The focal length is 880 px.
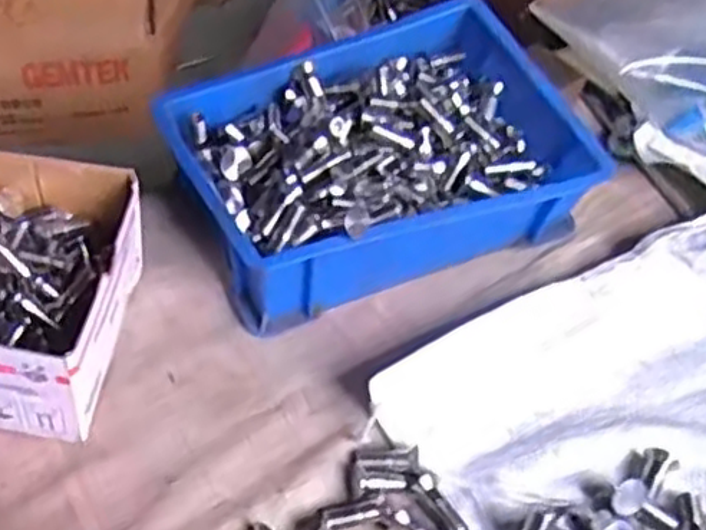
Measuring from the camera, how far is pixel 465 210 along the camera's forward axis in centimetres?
54.4

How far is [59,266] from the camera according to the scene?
1.729 ft

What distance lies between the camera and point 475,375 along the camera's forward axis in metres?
0.551

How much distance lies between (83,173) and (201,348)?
0.131m

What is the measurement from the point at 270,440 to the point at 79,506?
11.1cm

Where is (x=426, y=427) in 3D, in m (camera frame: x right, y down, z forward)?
(0.043, 0.095, 0.525)

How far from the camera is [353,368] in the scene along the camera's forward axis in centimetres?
54.5

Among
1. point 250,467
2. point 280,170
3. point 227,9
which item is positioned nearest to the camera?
point 250,467

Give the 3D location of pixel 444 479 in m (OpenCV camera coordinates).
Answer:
(0.050, 0.119, 0.501)

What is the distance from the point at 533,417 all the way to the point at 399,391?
8.8cm

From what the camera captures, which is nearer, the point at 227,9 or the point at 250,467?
the point at 250,467

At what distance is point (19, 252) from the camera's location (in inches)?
20.59

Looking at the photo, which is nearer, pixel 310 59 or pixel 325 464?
pixel 325 464

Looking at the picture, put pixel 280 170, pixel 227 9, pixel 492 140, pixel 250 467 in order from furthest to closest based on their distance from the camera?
pixel 227 9 → pixel 492 140 → pixel 280 170 → pixel 250 467

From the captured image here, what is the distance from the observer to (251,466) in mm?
492

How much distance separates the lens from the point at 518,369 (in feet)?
1.851

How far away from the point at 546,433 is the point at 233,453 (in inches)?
7.23

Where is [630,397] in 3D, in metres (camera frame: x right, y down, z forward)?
(0.167, 0.080, 0.555)

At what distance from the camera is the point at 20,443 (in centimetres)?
48.5

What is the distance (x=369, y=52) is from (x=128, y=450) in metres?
0.325

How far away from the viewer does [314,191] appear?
0.538 m

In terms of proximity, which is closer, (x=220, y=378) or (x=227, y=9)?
(x=220, y=378)

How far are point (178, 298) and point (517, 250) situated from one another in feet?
0.775
